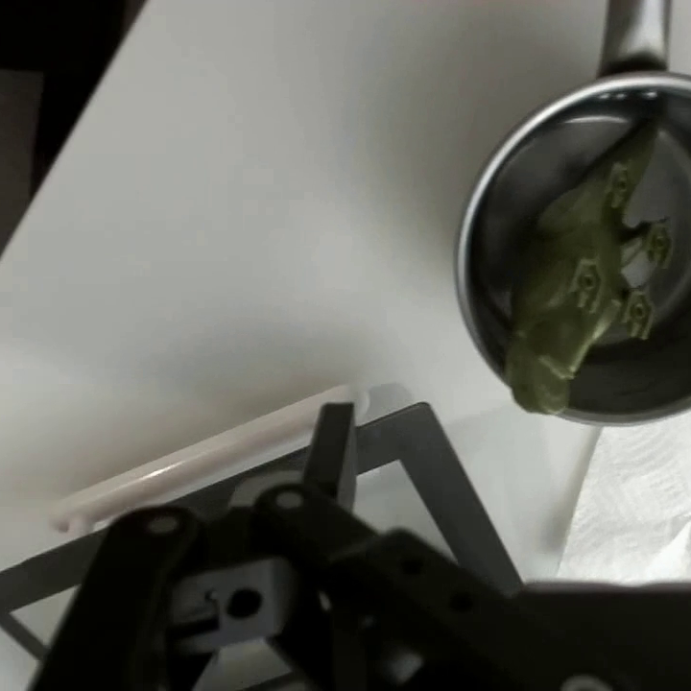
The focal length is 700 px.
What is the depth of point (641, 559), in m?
0.440
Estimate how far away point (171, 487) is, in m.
0.388
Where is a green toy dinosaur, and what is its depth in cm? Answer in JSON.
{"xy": [576, 296], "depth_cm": 30.3}
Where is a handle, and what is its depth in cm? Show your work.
Location: (631, 32)
Edges: (604, 36), (667, 40)
Apparent size = √((667 − 604)² + (40 − 36)²) = 63 px
Real size ≈ 2.4 cm
Distance from the camera = focal length × real size / apparent size = 700 × 2.4 / 63 = 26.7 cm
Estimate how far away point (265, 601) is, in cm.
11.5
